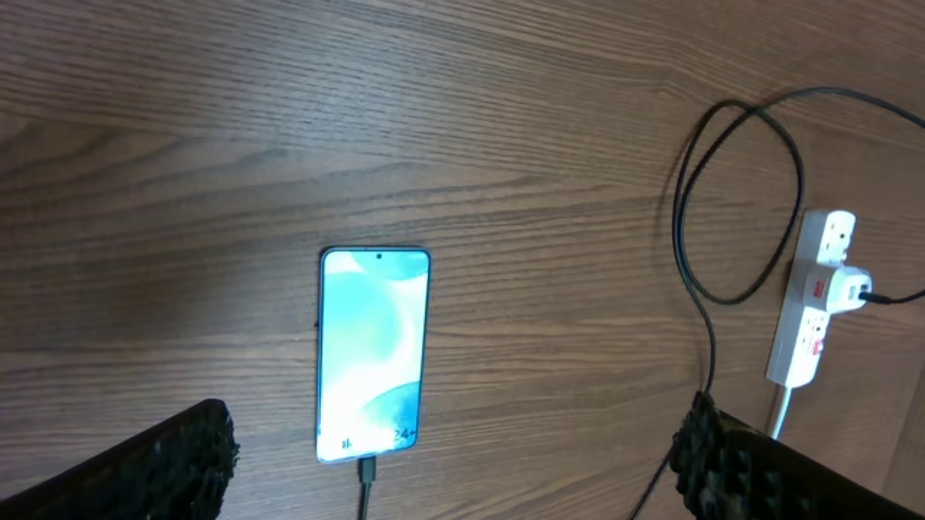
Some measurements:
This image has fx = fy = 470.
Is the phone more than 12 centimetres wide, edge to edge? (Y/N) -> N.
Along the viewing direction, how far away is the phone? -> 33.1 centimetres.
